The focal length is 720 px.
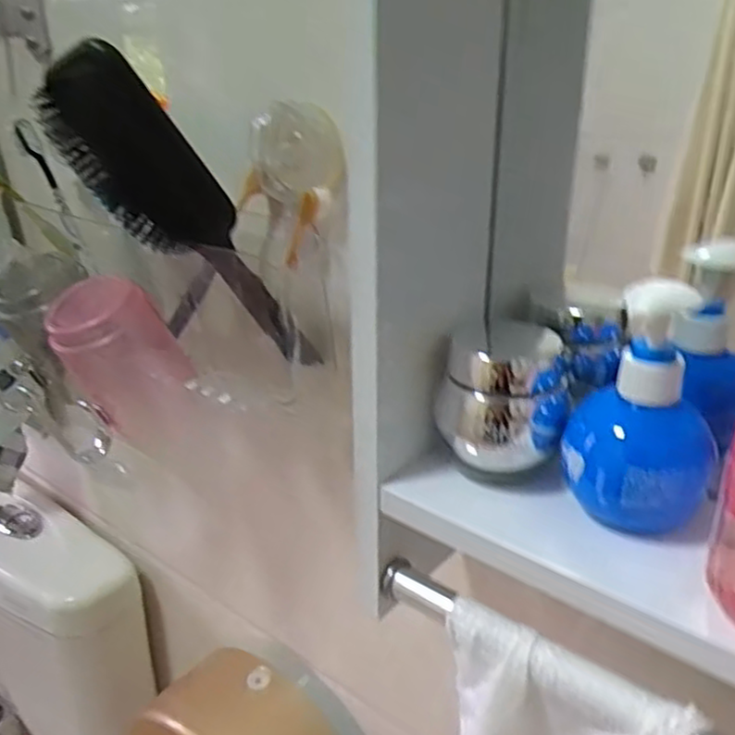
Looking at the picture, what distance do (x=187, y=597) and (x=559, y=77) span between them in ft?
2.281

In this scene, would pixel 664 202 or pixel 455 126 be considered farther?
pixel 664 202

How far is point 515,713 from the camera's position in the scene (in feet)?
1.202

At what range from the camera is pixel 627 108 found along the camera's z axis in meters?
1.866

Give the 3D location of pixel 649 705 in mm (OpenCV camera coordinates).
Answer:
(129, 154, 329)

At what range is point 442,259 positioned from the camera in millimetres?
375

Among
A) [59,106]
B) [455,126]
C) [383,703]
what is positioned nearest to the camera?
[455,126]

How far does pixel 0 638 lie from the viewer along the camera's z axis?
1.315 metres

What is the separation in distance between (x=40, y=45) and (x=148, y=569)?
0.565 meters

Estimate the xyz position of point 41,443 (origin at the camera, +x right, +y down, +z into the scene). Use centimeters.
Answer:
(-40.3, 9.4, 89.0)

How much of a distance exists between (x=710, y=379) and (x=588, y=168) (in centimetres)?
165.7

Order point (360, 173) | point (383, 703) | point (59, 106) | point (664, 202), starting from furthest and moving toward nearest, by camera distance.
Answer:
point (664, 202), point (383, 703), point (59, 106), point (360, 173)

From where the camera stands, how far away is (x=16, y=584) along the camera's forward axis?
46.68 inches

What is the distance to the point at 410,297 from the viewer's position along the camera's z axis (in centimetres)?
36.4

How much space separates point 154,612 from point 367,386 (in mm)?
656

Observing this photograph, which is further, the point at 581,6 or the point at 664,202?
the point at 664,202

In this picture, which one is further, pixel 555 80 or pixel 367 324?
pixel 555 80

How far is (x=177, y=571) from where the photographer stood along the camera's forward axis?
2.729 feet

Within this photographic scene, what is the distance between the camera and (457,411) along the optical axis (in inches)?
14.88

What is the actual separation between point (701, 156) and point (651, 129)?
0.238 m

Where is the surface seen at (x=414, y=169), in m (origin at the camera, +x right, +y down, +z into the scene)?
(0.022, -0.093, 0.339)

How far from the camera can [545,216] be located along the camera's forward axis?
45.4cm

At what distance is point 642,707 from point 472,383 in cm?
16.8
